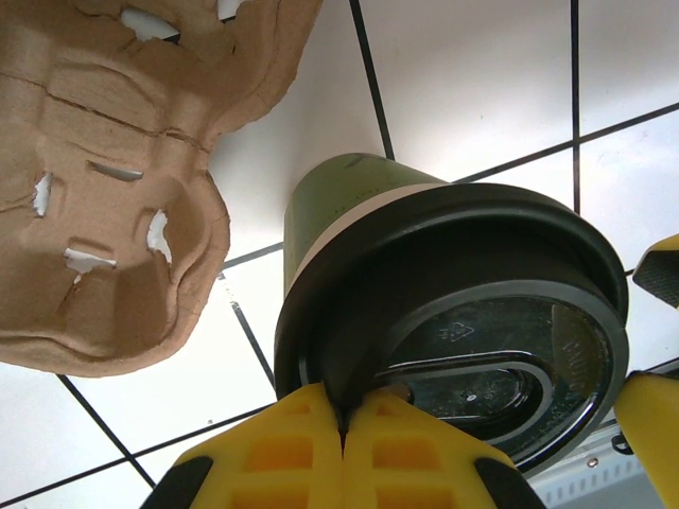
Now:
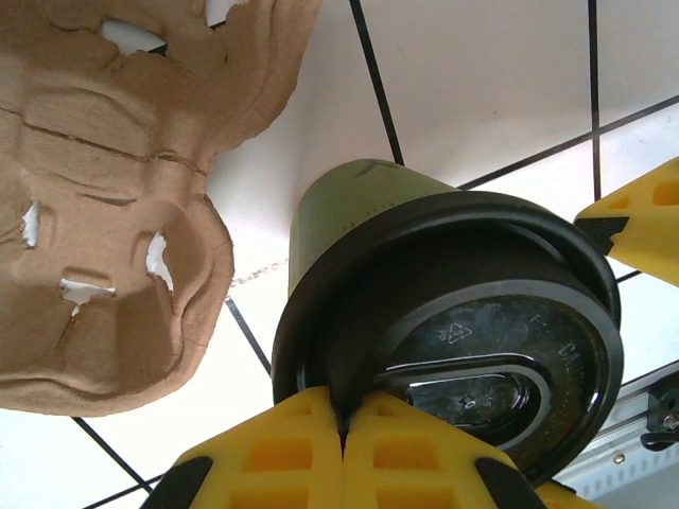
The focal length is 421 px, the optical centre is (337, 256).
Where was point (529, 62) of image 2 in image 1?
[515, 71]
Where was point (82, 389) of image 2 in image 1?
[79, 350]
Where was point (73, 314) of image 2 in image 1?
[75, 282]
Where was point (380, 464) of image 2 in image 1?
on the gripper
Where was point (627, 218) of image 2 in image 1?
moved
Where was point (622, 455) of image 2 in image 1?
[595, 459]
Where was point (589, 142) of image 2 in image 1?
[569, 150]
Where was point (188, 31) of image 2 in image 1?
[200, 23]
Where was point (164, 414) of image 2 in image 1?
[155, 387]
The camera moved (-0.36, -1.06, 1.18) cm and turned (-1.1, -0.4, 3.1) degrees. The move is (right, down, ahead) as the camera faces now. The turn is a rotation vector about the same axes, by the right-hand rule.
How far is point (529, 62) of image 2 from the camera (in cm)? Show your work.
In image 1: (515, 71)
Lens distortion: small
With the camera's turn undone = (515, 71) rotated by (1.1, 0.4, -3.1) degrees = (509, 51)
Disparity in x = 509 − 529 = -20 px
Pixels from centre = 509 − 337 = 172 px
Depth = (focal length × move right − pixels from centre × move ahead) / disparity = (421 × (-0.36) − 172 × 1.18) / (-20) = (-151.56 − 202.96) / (-20) = -354.52 / (-20) = 17.7 cm
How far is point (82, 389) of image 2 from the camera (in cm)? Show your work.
In image 1: (79, 350)
Lens distortion: small
With the camera's turn undone = (79, 350) rotated by (1.1, 0.4, -3.1) degrees = (89, 355)
Disparity in y = 355 − 389 = -34 px
Pixels from centre = 355 − 256 = 99 px
Depth = (focal length × move down − pixels from centre × move ahead) / disparity = (421 × (-1.06) − 99 × 1.18) / (-34) = (-446.26 − 116.82) / (-34) = -563.08 / (-34) = 16.6 cm
